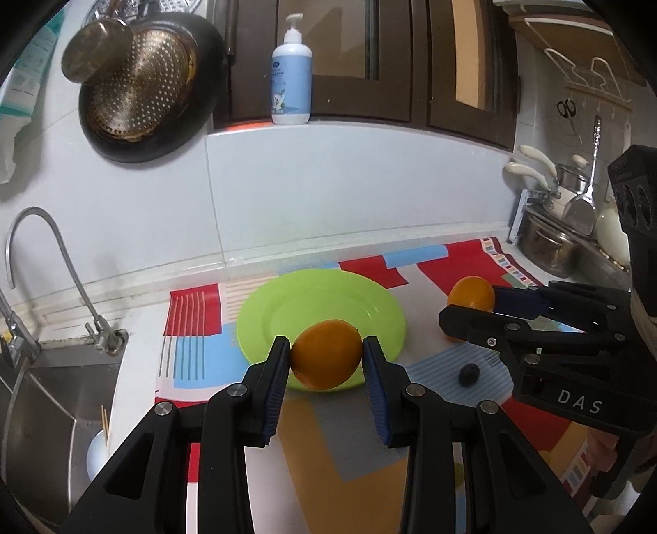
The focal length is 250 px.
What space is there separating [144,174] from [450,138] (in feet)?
1.736

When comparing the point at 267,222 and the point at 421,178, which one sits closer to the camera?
the point at 267,222

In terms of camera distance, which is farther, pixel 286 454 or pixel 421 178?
pixel 421 178

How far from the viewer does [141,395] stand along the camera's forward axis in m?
0.222

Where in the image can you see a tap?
(102,334)

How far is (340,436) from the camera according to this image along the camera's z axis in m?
0.210

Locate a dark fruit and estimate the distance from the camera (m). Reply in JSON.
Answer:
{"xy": [469, 374], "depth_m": 0.239}

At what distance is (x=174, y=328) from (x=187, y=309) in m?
0.043

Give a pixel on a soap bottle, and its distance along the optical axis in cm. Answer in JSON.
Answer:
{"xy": [292, 78], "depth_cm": 26.7}

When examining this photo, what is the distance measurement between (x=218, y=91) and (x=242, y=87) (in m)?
0.083

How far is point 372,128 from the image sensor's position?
1.112 feet

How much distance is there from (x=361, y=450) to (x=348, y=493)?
0.154 feet

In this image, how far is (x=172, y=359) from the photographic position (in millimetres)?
261

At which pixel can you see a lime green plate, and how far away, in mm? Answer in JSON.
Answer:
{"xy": [329, 296], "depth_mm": 374}

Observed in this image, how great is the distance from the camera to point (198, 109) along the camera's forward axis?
0.755ft

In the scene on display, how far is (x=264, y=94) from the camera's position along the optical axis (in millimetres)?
314

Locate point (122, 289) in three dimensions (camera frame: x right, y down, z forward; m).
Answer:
(-0.350, 0.018, 0.330)

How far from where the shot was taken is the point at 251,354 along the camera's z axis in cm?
26.9

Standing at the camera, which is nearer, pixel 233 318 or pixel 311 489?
pixel 311 489

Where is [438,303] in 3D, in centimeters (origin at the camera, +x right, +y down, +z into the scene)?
(18.0, 4.0, 37.2)

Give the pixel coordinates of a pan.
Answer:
(152, 86)

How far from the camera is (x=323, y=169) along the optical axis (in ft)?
1.171

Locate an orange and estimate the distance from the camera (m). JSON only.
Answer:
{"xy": [327, 354], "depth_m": 0.105}
